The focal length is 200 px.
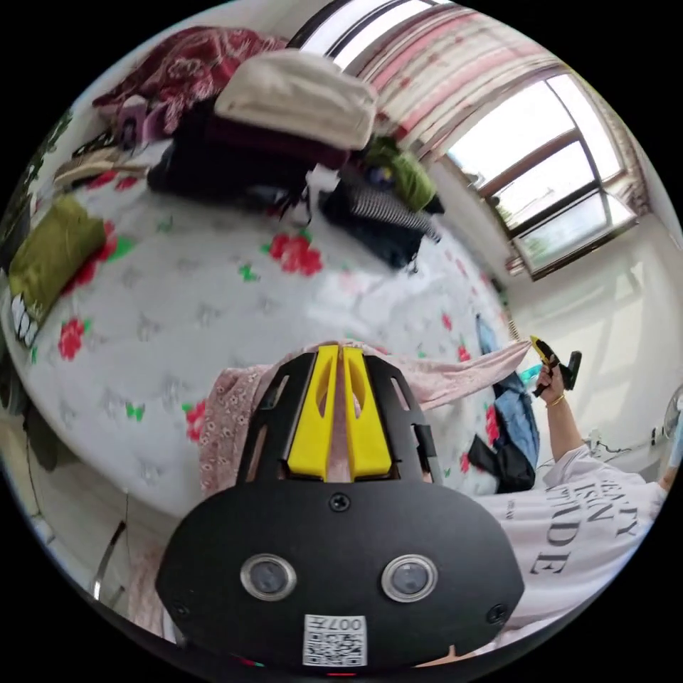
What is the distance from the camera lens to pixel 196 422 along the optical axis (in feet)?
0.834

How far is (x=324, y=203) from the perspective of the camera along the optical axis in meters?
0.571

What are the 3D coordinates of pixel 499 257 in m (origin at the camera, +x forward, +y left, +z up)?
(1.533, -1.573, 0.897)

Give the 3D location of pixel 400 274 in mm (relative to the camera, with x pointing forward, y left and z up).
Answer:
(688, -211, 261)

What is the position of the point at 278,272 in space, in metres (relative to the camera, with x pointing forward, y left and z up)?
(0.422, 0.146, 0.166)

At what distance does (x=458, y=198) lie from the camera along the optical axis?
121.4cm

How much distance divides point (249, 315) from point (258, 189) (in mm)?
298

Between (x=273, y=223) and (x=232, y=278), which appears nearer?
(x=232, y=278)

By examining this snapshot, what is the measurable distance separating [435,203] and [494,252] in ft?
5.080

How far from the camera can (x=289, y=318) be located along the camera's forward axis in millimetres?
404

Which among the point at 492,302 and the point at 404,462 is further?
the point at 492,302

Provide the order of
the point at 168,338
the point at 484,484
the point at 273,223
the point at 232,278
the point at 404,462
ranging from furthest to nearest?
the point at 484,484, the point at 273,223, the point at 232,278, the point at 168,338, the point at 404,462

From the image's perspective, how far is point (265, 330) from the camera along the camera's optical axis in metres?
0.368

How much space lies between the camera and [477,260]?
1.622 metres

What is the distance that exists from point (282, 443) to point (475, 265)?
2.027m

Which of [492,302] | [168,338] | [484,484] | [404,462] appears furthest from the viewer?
[492,302]

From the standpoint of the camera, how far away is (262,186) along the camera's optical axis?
1.134ft

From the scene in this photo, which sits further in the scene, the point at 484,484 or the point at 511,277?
the point at 511,277

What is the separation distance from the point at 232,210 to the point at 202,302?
28.1 centimetres

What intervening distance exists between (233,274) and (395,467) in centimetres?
43.3

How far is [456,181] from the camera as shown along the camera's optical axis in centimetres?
109.3

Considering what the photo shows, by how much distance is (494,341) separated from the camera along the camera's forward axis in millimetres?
1028

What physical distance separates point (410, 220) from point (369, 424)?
2.320 ft
